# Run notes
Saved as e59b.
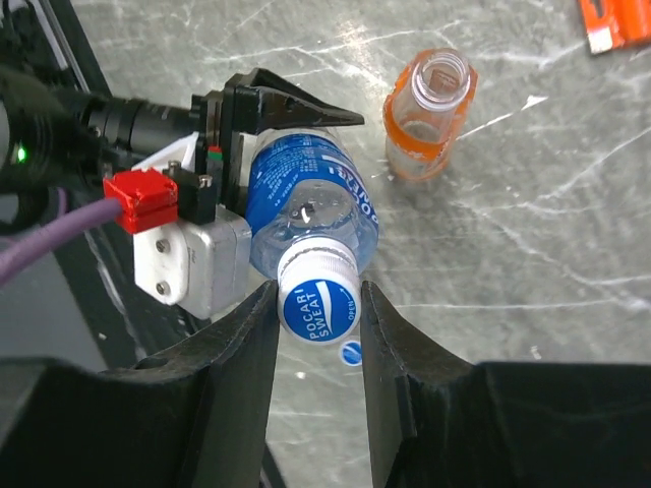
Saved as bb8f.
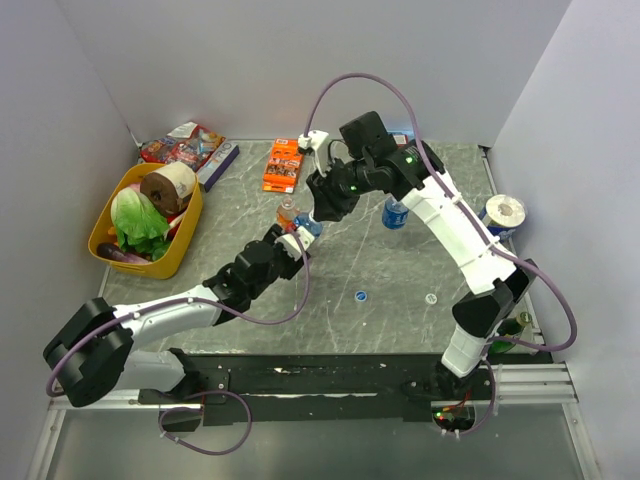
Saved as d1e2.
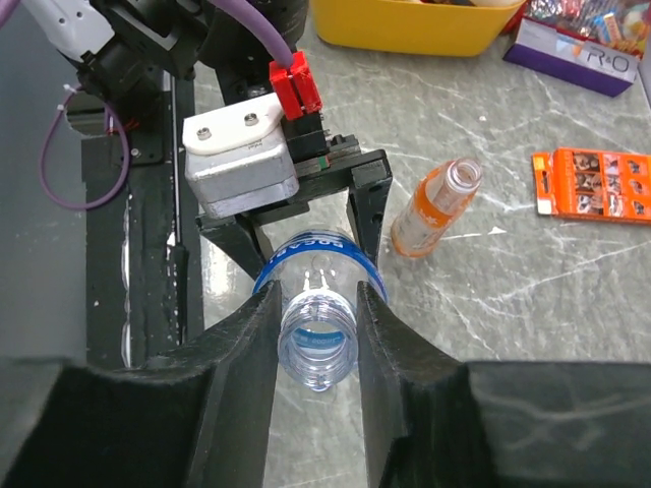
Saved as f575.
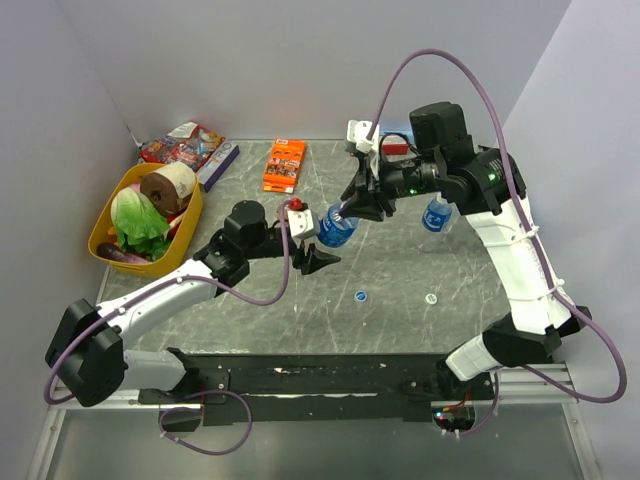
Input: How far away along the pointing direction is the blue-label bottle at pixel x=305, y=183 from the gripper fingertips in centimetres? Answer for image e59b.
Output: 6.3 centimeters
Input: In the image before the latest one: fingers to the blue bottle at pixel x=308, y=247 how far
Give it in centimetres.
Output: 2.7 centimeters
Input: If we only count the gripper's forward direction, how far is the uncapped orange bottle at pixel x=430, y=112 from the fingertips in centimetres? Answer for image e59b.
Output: 11.7 centimeters
